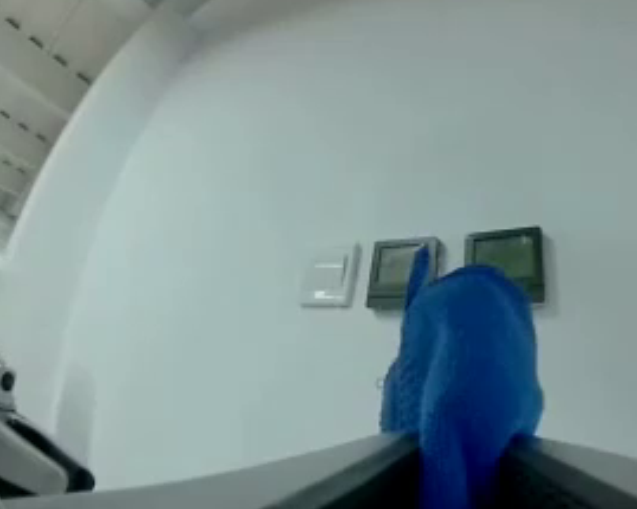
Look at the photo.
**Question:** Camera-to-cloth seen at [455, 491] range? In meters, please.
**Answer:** roughly 0.08m

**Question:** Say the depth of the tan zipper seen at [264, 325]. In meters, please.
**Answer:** I can't see the tan zipper here.

